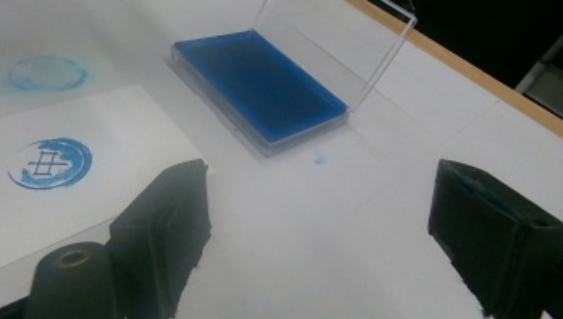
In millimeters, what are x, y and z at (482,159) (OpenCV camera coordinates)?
(180, 0, 308)

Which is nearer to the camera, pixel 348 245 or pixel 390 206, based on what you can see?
pixel 348 245

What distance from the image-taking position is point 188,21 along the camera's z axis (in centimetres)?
36.5

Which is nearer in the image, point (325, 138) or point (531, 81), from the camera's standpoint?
point (325, 138)

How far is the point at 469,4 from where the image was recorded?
1547mm

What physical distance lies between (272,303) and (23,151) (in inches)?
6.74

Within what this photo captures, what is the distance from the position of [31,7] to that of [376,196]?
0.337 meters

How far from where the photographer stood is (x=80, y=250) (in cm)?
6.6

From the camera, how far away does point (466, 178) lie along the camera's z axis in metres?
0.084

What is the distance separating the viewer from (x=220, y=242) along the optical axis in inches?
7.74

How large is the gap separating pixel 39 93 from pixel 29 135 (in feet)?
0.142

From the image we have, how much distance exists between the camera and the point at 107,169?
216 mm

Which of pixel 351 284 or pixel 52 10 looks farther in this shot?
pixel 52 10

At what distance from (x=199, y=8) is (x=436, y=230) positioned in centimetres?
37.0

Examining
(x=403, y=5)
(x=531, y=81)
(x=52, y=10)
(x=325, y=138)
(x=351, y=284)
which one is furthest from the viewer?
(x=403, y=5)

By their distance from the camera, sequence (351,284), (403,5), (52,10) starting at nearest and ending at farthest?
(351,284) < (52,10) < (403,5)

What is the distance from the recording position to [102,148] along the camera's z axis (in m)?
0.226

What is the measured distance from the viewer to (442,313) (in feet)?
0.633

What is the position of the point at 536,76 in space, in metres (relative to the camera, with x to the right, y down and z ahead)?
(1.054, -0.341, 1.425)

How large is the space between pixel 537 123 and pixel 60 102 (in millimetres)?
453

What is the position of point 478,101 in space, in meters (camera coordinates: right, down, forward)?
(0.217, -0.064, 0.383)

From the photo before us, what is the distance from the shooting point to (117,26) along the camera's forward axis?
32.9 centimetres
